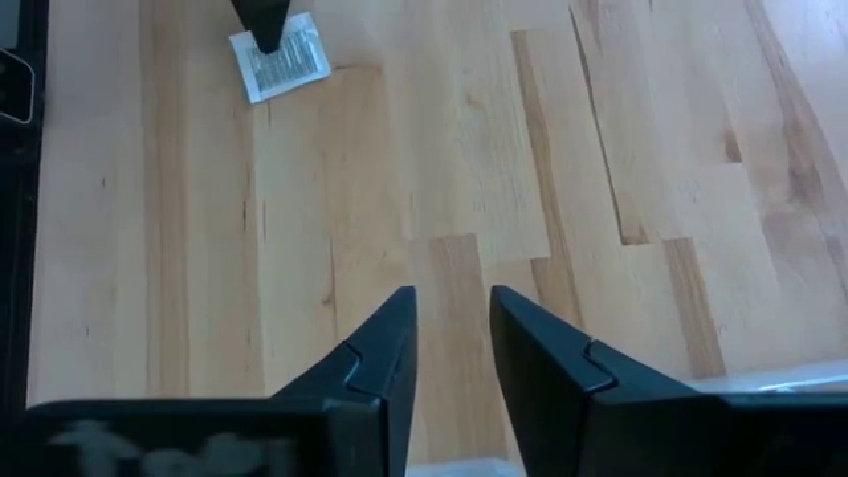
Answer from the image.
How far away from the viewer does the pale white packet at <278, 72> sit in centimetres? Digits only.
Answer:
28.8
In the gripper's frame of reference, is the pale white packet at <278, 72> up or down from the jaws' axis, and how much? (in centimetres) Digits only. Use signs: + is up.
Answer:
5.7
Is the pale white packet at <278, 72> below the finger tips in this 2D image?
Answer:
no
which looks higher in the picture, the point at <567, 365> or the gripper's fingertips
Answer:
the gripper's fingertips
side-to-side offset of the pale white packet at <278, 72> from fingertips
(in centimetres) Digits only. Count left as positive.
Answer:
10.7
